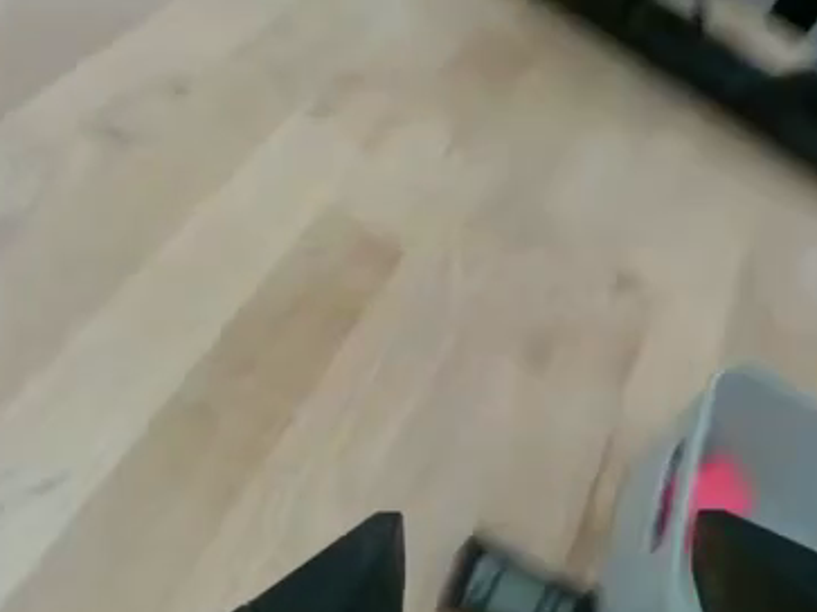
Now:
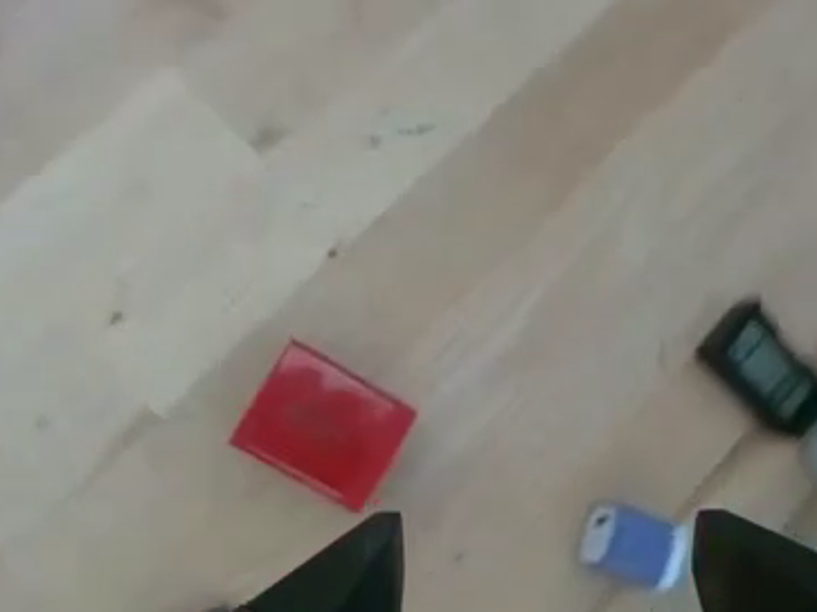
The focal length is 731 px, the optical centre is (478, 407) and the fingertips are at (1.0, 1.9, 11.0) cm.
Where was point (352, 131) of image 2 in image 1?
out of view
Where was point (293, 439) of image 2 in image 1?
out of view
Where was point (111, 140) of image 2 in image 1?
out of view
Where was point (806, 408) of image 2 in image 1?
out of view
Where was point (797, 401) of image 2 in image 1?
out of view
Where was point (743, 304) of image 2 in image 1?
[467, 544]
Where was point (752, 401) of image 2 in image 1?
out of view
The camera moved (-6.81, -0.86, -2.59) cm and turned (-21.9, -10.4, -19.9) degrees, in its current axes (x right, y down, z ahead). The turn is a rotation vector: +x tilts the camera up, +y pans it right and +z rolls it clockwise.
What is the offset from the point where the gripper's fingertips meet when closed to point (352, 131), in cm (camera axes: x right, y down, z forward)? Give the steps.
Match in image 1: out of view, so can't triangulate
Estimated depth ≈ 29.2 cm
Right of the camera = (x − centre x) × depth ÷ focal length = (352 − 478) × 29.2 ÷ 731 = -5.0 cm
Down from the camera = (y − centre y) × depth ÷ focal length = (131 − 407) × 29.2 ÷ 731 = -11.0 cm
Offset = (right, down, depth) − fingertips = (-5.0, -11.0, 29.2) − (1.0, 1.9, 11.0) = (-6.0, -12.9, 18.2) cm
Between the fingers? no
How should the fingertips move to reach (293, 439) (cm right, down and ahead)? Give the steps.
Match in image 1: out of view, so can't triangulate
Estimated depth ≈ 25.7 cm
Right of the camera = (x − centre x) × depth ÷ focal length = (293 − 478) × 25.7 ÷ 731 = -6.5 cm
Down from the camera = (y − centre y) × depth ÷ focal length = (439 − 407) × 25.7 ÷ 731 = 1.1 cm
Offset = (right, down, depth) − fingertips = (-6.5, 1.1, 25.7) − (1.0, 1.9, 11.0) = (-7.5, -0.8, 14.7) cm
Between the fingers? no
